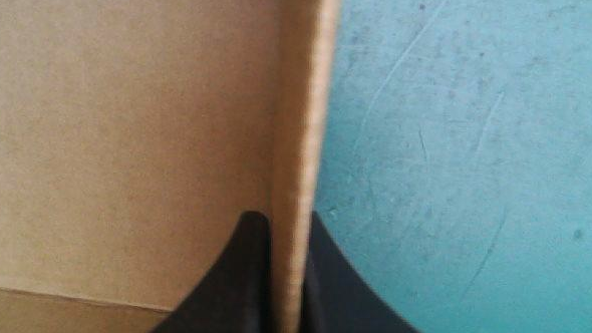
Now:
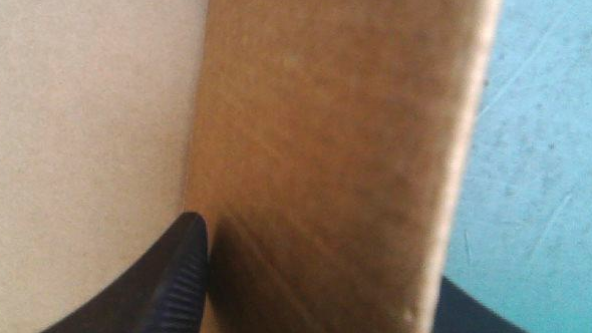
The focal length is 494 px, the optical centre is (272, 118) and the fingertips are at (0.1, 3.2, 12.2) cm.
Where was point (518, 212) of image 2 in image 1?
[461, 111]
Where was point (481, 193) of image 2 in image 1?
[429, 97]
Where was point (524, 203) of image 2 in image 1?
[465, 103]
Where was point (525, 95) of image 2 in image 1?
[455, 14]
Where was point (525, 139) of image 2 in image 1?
[459, 50]
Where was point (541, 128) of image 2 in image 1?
[471, 40]
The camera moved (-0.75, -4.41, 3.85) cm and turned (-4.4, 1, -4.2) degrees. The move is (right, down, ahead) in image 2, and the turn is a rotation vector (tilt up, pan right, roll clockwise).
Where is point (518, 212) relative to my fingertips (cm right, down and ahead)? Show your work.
In image 1: (461, 111)
Lens distortion: small
Without the rotation = (461, 111) rotated by (4.4, -1, 4.2) degrees = (453, 87)
Disparity in y = 87 − 212 = -125 px
Pixels from centre = 87 − 118 = -31 px
Depth = (focal length × move down − pixels from centre × move ahead) ÷ disparity = (494 × (-4.41) − (-31) × 3.85) ÷ (-125) = (-2178.54 − (-119.35)) ÷ (-125) = -2059.19 ÷ (-125) = 16.5 cm
Right of the camera = (x − centre x) × depth ÷ focal length = (518 − 272) × 16.5 ÷ 494 = 8.2 cm
Down from the camera = (y − centre y) × depth ÷ focal length = (212 − 118) × 16.5 ÷ 494 = 3.1 cm
Offset = (right, down, depth) − fingertips = (8.2, 3.1, 16.5) − (0.1, 3.2, 12.2) = (8.1, -0.1, 4.3) cm
Is that point where the fingertips would close? no
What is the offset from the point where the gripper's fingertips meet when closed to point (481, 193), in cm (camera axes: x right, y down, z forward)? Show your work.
In image 1: (429, 97)
Lens distortion: small
Without the rotation = (429, 97) rotated by (4.4, -1, 4.2) degrees = (423, 70)
Disparity in y = 70 − 193 = -123 px
Pixels from centre = 70 − 118 = -48 px
Depth = (focal length × move down − pixels from centre × move ahead) ÷ disparity = (494 × (-4.41) − (-48) × 3.85) ÷ (-123) = (-2178.54 − (-184.8)) ÷ (-123) = -1993.74 ÷ (-123) = 16.2 cm
Right of the camera = (x − centre x) × depth ÷ focal length = (481 − 272) × 16.2 ÷ 494 = 6.9 cm
Down from the camera = (y − centre y) × depth ÷ focal length = (193 − 118) × 16.2 ÷ 494 = 2.5 cm
Offset = (right, down, depth) − fingertips = (6.9, 2.5, 16.2) − (0.1, 3.2, 12.2) = (6.8, -0.7, 4.0) cm
Is that point where the fingertips would close? no
